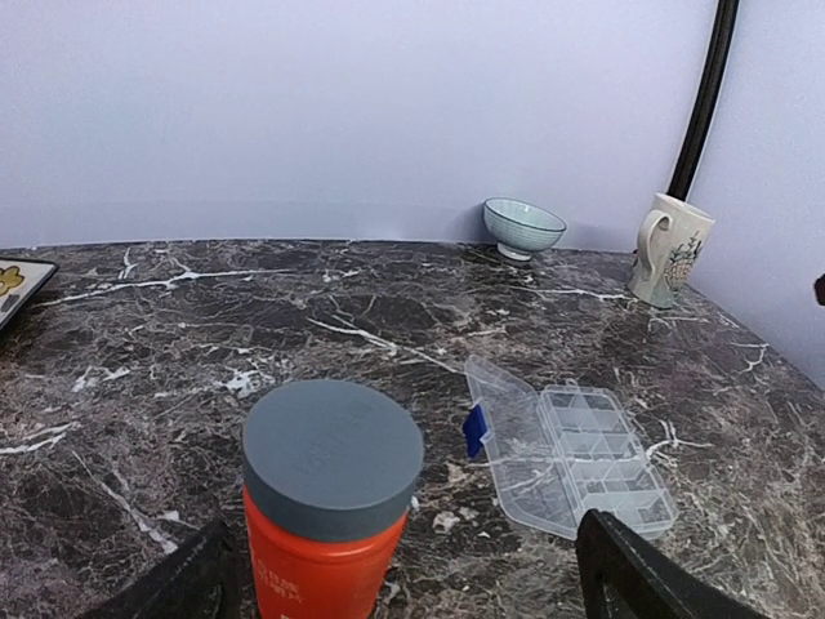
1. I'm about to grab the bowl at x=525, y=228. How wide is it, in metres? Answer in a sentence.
The bowl at x=525, y=228 is approximately 0.095 m in width.
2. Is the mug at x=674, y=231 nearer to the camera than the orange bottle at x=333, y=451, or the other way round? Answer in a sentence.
Between the orange bottle at x=333, y=451 and the mug at x=674, y=231, the one more in the foreground is the orange bottle.
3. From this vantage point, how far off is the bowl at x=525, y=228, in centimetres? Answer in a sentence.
Along the camera's viewing axis, the bowl at x=525, y=228 is 51.5 cm out.
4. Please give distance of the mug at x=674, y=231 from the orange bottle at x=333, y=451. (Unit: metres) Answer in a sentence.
The real-world distance between the mug at x=674, y=231 and the orange bottle at x=333, y=451 is approximately 0.531 m.
